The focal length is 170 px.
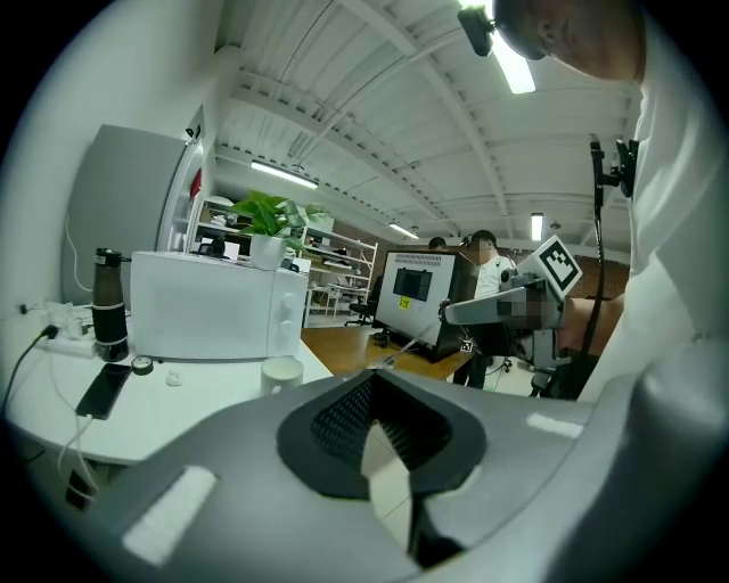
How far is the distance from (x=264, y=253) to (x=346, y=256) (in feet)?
11.667

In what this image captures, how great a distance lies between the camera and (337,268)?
3.709 meters

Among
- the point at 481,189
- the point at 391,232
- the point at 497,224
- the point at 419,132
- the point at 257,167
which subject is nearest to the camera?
the point at 419,132

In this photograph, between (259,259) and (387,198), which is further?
(387,198)

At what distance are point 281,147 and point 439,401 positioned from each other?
11.809 feet

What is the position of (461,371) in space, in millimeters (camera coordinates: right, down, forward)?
(801, 702, 1289)

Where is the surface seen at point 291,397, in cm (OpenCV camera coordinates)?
(-3.5, 4.8, 6.6)

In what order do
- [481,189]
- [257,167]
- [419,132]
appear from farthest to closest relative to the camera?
[481,189] > [257,167] > [419,132]

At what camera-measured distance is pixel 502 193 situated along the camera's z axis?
2254 mm

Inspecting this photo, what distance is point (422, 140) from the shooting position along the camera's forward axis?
5.944ft

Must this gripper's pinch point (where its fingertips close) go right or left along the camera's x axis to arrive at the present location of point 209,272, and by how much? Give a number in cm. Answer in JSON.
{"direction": "left", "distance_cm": 37.4}

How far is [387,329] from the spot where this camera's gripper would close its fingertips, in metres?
0.832

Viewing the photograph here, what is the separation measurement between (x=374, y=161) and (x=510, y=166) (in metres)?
2.065

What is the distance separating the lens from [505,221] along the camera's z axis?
2.970 metres

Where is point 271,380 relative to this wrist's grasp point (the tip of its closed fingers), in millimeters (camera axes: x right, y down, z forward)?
(-177, 106, 148)

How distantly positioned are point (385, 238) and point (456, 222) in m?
1.971

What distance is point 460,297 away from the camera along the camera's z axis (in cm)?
73.7

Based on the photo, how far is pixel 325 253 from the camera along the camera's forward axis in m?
3.647

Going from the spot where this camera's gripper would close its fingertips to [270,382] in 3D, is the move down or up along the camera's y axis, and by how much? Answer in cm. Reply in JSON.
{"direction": "down", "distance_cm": 10.9}

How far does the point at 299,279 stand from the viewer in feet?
1.506

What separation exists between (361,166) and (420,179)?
108.2cm

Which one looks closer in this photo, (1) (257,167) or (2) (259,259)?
(2) (259,259)

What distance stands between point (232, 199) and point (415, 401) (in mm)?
4946

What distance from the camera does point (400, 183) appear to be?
2820 millimetres

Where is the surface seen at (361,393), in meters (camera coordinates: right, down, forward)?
(-0.004, 0.061, 0.093)

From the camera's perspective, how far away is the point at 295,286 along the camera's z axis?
45.6cm

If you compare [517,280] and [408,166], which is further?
[408,166]
